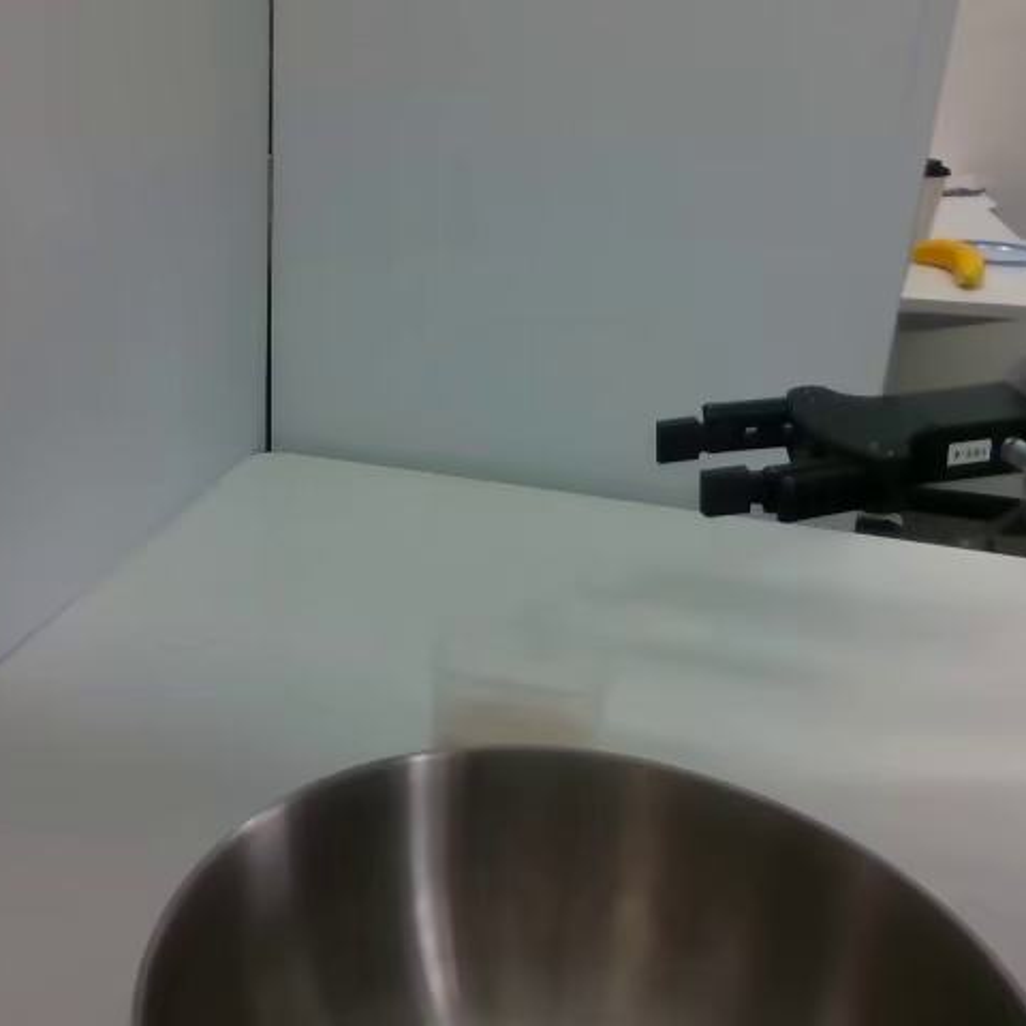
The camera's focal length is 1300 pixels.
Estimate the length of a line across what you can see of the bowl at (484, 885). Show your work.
Actual span ≈ 20.0 cm
Opposite edges: (182, 887), (915, 887)
Apparent span = 915 - 182 = 733 px
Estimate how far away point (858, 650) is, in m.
0.667
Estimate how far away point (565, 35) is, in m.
0.765
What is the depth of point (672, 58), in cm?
75.2
